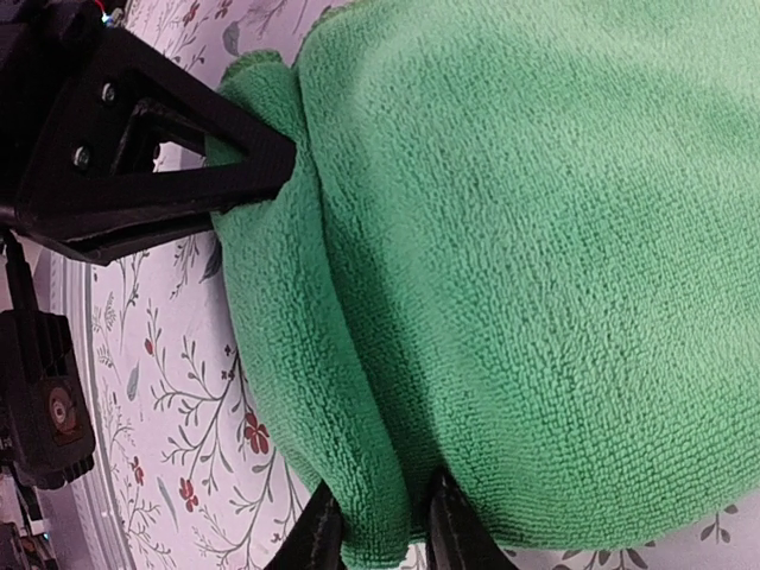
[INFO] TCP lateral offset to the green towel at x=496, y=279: 2 cm right
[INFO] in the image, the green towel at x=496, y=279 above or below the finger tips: above
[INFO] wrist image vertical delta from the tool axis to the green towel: 5 cm up
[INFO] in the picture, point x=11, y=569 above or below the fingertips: below
